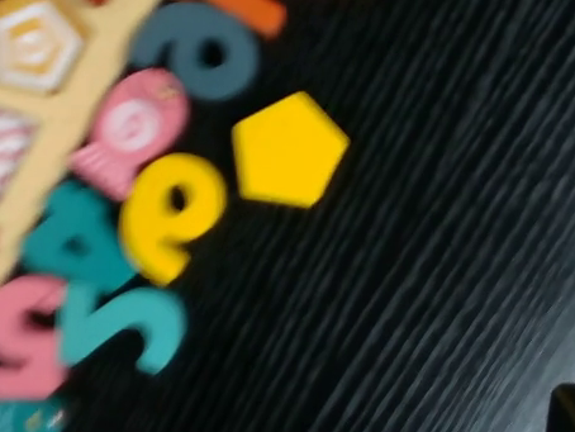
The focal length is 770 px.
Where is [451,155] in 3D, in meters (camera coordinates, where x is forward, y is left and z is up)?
(0.257, -0.055, 0.020)

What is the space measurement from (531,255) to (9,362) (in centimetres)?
17.4

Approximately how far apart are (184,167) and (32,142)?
0.05 meters

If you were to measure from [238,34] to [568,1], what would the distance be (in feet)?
0.35

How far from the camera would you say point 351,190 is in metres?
0.26

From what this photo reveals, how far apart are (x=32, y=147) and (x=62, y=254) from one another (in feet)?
0.12

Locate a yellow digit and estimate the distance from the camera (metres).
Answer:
(170, 214), 0.252 metres

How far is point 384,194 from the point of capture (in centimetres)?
25.7

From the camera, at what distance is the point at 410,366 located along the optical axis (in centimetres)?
25.5

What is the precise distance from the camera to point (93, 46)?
0.828ft

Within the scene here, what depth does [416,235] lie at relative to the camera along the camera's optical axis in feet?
0.84

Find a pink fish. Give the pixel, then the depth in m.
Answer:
(128,129), 0.249 m

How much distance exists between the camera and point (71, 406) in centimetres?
25.6

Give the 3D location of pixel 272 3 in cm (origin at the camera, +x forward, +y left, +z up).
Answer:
(24.9, 0.5, 6.8)

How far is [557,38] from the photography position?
255mm

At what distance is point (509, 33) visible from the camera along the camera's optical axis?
10.05 inches
